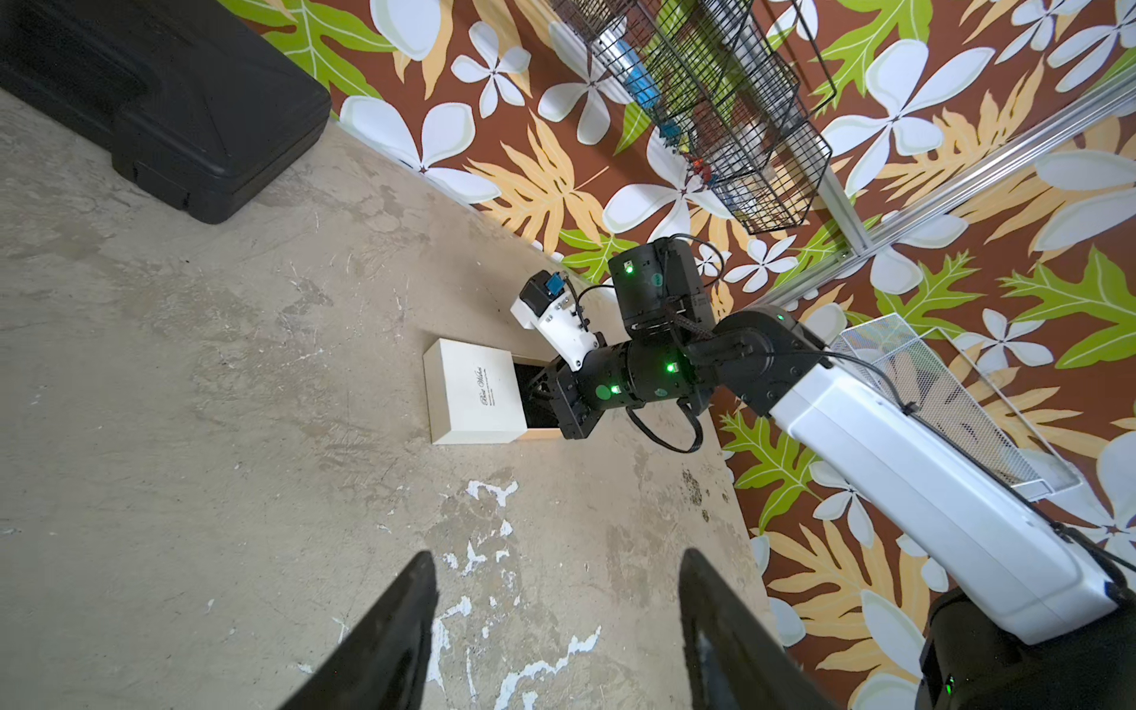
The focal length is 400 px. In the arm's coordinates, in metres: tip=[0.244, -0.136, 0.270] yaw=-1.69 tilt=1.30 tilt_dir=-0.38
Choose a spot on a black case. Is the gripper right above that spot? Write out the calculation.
Black case: at (155, 77)
Where the gripper would land: (272, 667)
Offset right in the picture ≈ -0.228 m
Offset up in the picture ≈ 0.307 m
Picture right, in the arm's axes = (cos(yaw), sin(yaw)) = (cos(-1.69), sin(-1.69)) = (-0.119, -0.993)
Picture up, in the arm's axes = (-sin(yaw), cos(yaw)) = (0.993, -0.119)
Move = offset right × picture right + offset up × picture up = -0.228 × (-0.119, -0.993) + 0.307 × (0.993, -0.119) = (0.332, 0.190) m
Goal = tip + move = (0.244, -0.136) + (0.332, 0.190) = (0.576, 0.054) m
Length of the move = √(0.332² + 0.190²) = 0.383 m
Lined up (within 0.02 m)? 0.383 ≥ 0.02, so no
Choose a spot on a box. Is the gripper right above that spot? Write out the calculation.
Box: at (475, 403)
Where the gripper would land: (272, 667)
Offset right in the picture ≈ 0.083 m
Offset up in the picture ≈ 0.195 m
Picture right, in the arm's axes = (cos(yaw), sin(yaw)) = (cos(-1.69), sin(-1.69)) = (-0.119, -0.993)
Picture up, in the arm's axes = (-sin(yaw), cos(yaw)) = (0.993, -0.119)
Move = offset right × picture right + offset up × picture up = 0.083 × (-0.119, -0.993) + 0.195 × (0.993, -0.119) = (0.184, -0.106) m
Goal = tip + move = (0.244, -0.136) + (0.184, -0.106) = (0.428, -0.242) m
Length of the move = √(0.184² + (-0.106)²) = 0.212 m
Lined up (within 0.02 m)? 0.212 ≥ 0.02, so no
